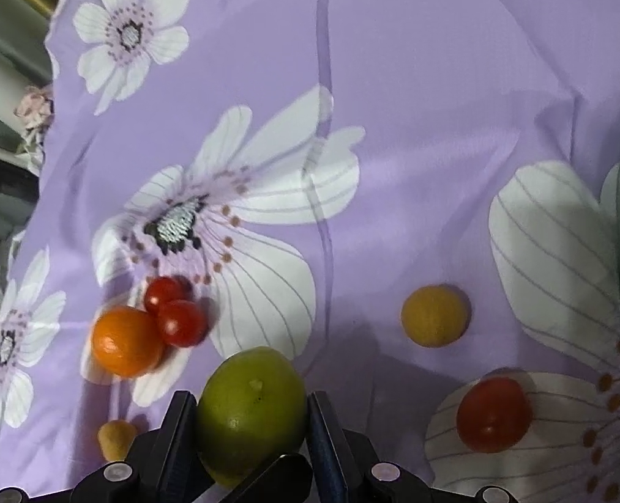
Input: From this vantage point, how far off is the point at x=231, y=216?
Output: about 20.8 centimetres
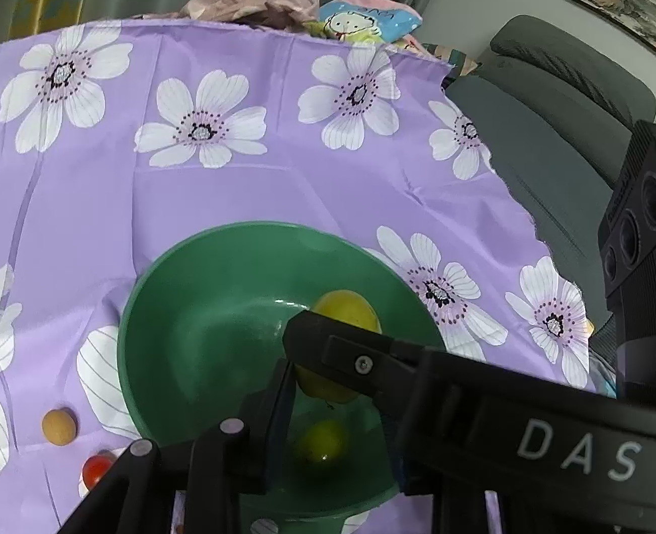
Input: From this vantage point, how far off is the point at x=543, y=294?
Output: about 47.4 centimetres
